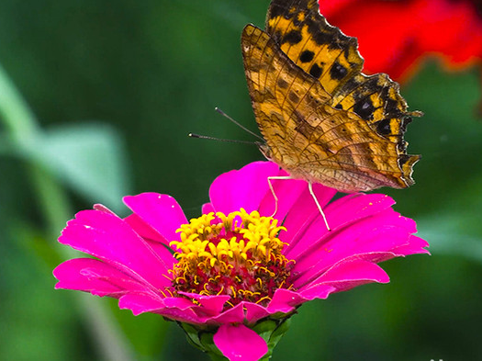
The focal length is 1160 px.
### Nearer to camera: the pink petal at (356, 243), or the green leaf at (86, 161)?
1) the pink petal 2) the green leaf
1

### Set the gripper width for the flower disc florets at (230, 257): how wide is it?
1.9 centimetres

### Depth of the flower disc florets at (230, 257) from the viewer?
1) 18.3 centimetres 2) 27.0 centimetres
1

